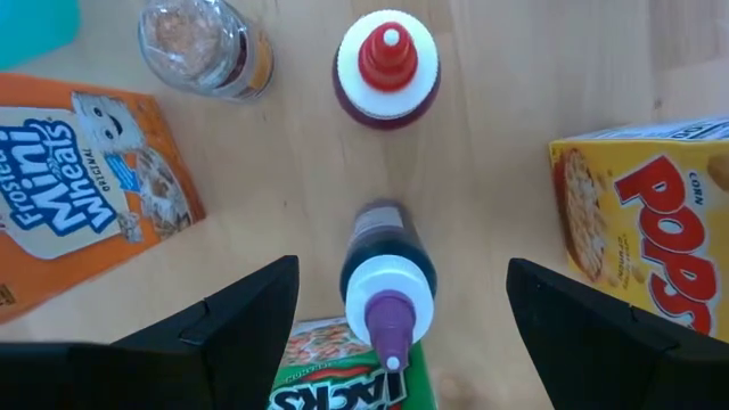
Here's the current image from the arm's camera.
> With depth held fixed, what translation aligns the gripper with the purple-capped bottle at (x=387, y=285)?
0.4 cm to the left; 0.4 cm down
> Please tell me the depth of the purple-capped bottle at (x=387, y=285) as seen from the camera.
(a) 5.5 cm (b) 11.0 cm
(b)
